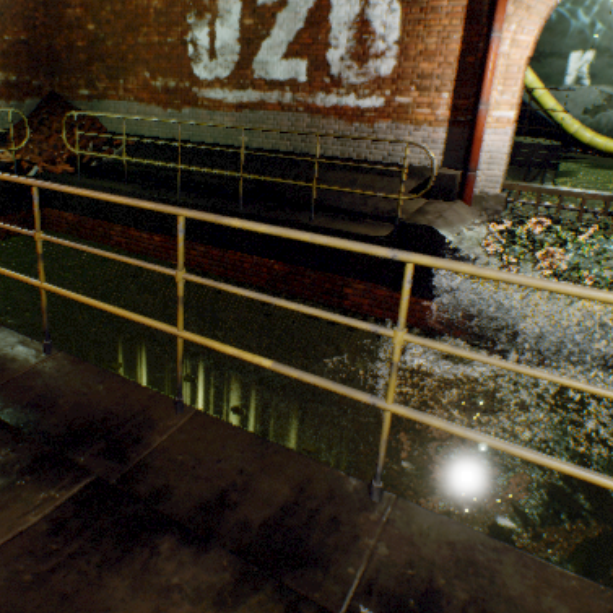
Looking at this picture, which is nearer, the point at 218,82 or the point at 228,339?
the point at 228,339

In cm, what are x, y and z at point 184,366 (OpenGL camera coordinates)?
(-238, -112, -989)

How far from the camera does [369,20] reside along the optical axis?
8.51 meters

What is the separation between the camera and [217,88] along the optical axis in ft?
33.0

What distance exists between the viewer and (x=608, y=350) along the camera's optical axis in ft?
23.0

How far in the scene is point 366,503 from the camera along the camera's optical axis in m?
2.85

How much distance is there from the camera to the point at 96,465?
2788 millimetres

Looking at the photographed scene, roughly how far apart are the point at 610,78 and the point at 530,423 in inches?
495

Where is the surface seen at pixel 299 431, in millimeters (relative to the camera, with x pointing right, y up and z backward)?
(-193, -2064, -9221)

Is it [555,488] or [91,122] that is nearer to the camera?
[555,488]

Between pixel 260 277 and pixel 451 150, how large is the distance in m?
3.75

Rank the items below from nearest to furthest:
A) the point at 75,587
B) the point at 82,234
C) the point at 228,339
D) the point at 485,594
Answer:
the point at 75,587 → the point at 485,594 → the point at 228,339 → the point at 82,234

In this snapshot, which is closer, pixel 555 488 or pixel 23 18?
pixel 555 488

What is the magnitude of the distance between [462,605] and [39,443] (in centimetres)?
213

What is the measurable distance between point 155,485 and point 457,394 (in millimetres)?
5794

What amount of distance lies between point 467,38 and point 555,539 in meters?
7.31

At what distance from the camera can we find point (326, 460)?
9.19 metres

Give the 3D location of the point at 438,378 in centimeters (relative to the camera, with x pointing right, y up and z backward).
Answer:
(175, -94, -783)

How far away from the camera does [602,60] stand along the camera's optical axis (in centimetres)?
1561

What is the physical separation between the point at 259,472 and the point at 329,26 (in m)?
8.27

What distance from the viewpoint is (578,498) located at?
25.8ft

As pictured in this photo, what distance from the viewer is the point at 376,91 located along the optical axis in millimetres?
8901

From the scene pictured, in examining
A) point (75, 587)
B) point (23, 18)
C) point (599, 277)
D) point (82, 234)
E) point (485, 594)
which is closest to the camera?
point (75, 587)
